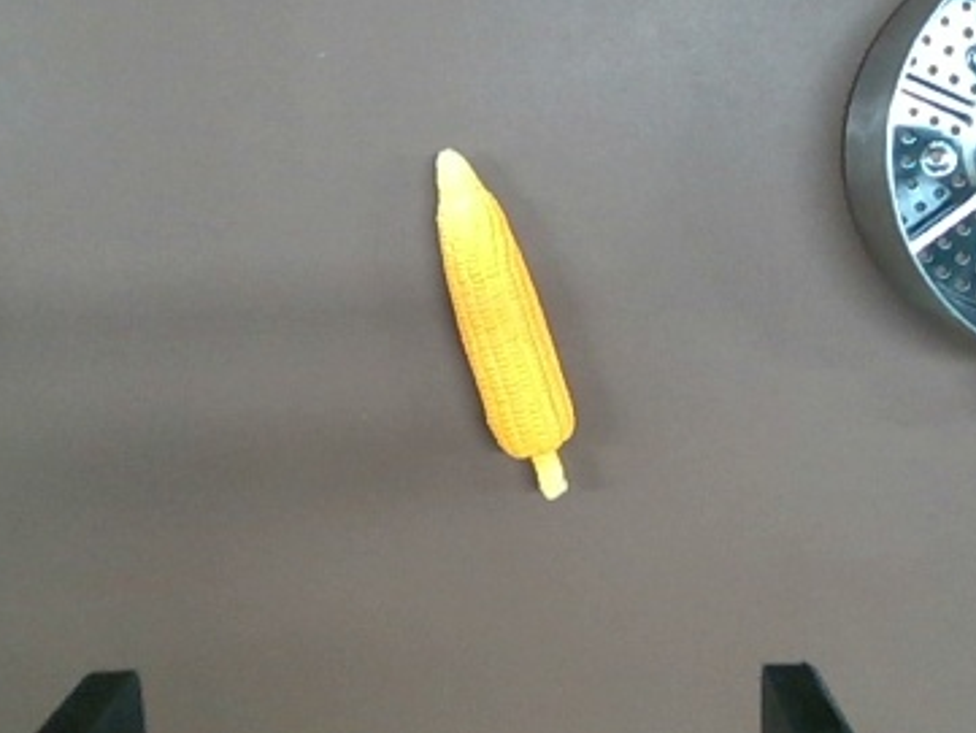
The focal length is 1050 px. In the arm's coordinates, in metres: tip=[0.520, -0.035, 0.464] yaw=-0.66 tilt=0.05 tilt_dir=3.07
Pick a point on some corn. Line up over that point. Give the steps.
Corn: at (504, 331)
Going straight down, the gripper lands at: (528, 302)
Offset right in the image ≈ -0.013 m
Offset up in the image ≈ -0.015 m
Image right, in the arm's axes = (cos(yaw), sin(yaw)) = (cos(-0.66), sin(-0.66)) = (0.790, -0.613)
Image up, in the arm's axes = (-sin(yaw), cos(yaw)) = (0.613, 0.790)
Move = offset right * image right + offset up * image up = -0.013 * (0.790, -0.613) + (-0.015) * (0.613, 0.790) = (-0.019, -0.004) m
New position = tip + move = (0.520, -0.035) + (-0.019, -0.004) = (0.501, -0.039) m
Length of the move = sqrt((-0.019)^2 + (-0.004)^2) = 0.019 m
Already lined up (within 0.02 m)? 0.019 < 0.02, so yes
